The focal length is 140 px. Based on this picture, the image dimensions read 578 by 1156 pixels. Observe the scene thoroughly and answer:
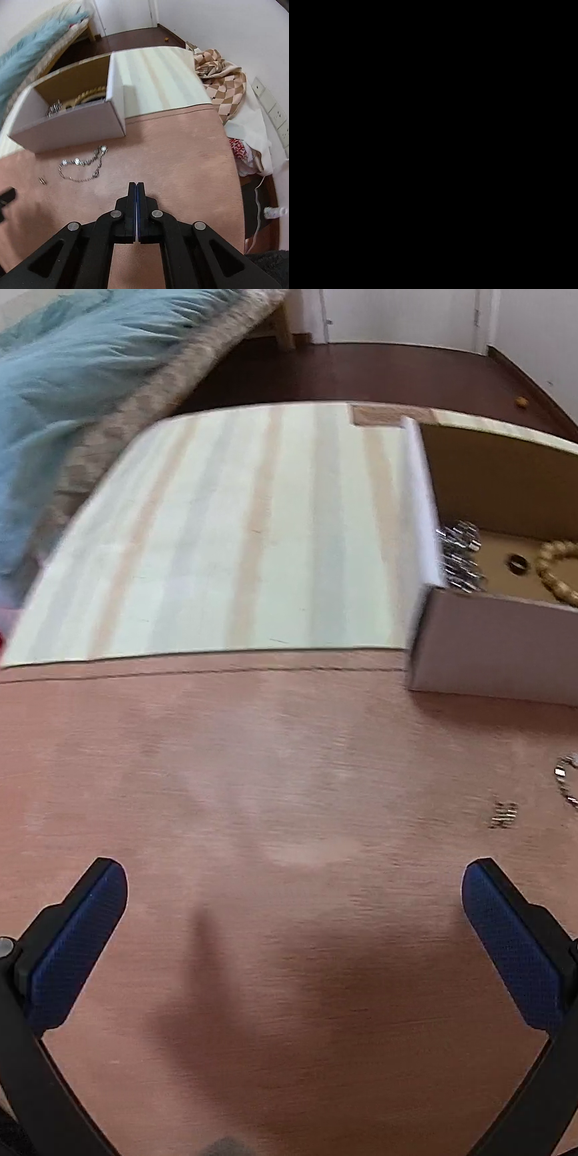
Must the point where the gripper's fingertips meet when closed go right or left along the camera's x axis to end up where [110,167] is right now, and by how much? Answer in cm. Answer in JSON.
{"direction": "left", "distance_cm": 3.6}

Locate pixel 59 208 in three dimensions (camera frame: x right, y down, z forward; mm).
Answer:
(-115, 86, 145)

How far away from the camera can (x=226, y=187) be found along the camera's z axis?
5.48 inches

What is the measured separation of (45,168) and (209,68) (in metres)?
0.748

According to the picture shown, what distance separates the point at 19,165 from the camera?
0.607 feet

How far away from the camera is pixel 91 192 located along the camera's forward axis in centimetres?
15.4

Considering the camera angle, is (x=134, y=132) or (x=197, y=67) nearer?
(x=134, y=132)

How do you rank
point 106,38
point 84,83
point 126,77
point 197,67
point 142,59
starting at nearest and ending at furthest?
point 84,83 → point 126,77 → point 142,59 → point 197,67 → point 106,38

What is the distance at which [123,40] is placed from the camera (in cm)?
145.3

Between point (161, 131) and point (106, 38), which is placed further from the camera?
point (106, 38)

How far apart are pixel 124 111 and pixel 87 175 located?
0.109 metres

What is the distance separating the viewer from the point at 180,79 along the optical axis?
23.3 centimetres

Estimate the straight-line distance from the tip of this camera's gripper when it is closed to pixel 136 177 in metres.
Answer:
0.031

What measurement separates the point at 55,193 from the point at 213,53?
83.5cm

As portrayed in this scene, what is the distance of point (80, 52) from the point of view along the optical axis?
4.777 feet

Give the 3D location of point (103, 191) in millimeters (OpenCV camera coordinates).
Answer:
(-50, 57, 153)

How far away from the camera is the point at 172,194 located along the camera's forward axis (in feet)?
0.473

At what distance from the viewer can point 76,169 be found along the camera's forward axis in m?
0.170

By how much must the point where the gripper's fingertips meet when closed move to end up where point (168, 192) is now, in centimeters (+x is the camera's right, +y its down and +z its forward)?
(3.4, 1.1, 1.9)

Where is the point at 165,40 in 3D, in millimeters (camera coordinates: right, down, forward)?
(273, -1255, 1279)

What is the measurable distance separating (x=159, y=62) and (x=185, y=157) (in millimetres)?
225

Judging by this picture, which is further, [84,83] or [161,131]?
[84,83]

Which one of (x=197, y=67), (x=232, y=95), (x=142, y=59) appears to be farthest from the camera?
(x=197, y=67)

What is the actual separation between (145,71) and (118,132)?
0.159 meters

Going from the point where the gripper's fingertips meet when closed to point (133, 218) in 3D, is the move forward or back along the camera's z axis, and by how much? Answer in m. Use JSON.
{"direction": "back", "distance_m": 0.053}

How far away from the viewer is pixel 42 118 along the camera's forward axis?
0.219 meters

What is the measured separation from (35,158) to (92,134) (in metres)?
0.131
